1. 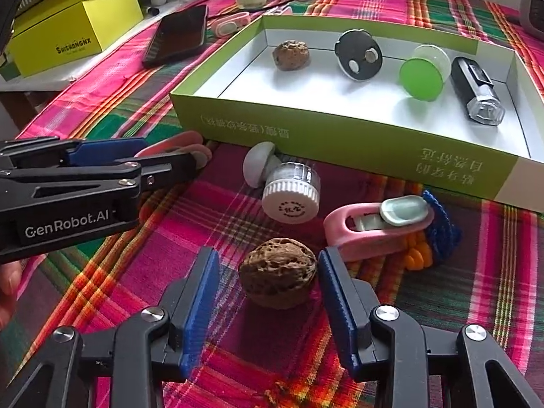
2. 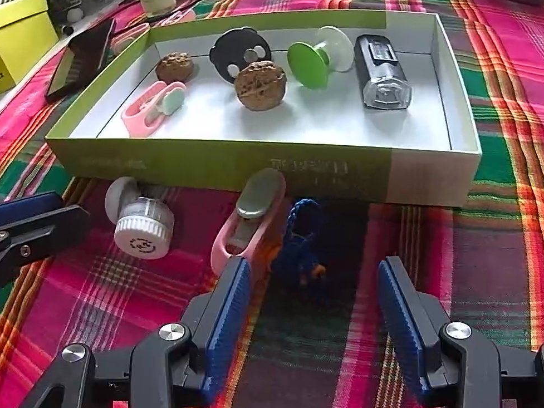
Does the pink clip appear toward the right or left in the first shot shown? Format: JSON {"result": "right"}
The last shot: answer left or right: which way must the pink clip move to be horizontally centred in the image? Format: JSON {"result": "right"}
